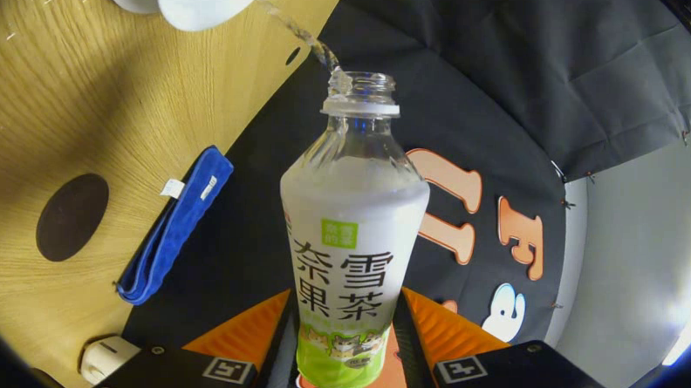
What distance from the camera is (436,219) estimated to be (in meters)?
0.657

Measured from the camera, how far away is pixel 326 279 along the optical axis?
0.101 metres

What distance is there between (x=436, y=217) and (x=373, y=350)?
57.1 cm

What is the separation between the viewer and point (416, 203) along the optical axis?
3.62 inches

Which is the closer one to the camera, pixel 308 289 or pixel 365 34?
pixel 308 289

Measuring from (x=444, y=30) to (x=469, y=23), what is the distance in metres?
0.099

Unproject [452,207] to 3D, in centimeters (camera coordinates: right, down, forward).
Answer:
(27.6, 4.5, 68.3)

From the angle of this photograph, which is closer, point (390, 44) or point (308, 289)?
point (308, 289)

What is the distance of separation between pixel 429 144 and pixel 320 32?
45.1 centimetres

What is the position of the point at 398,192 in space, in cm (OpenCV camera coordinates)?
(1.7, 0.0, 8.9)

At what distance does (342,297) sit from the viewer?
0.103 metres

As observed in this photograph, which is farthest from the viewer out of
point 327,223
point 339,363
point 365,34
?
point 365,34

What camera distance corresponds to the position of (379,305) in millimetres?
111

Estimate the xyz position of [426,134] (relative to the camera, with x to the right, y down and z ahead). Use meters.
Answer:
(0.210, -0.171, 0.685)

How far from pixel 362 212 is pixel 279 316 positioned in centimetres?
7.5

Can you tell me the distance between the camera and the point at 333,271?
98mm

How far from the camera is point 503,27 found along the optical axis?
0.655 m

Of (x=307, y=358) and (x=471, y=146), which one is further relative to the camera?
(x=471, y=146)

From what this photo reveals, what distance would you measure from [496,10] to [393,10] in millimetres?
375

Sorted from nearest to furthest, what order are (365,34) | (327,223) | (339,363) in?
(327,223), (339,363), (365,34)

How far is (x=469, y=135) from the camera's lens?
2.408ft

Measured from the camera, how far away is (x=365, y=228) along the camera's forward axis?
8.8 centimetres
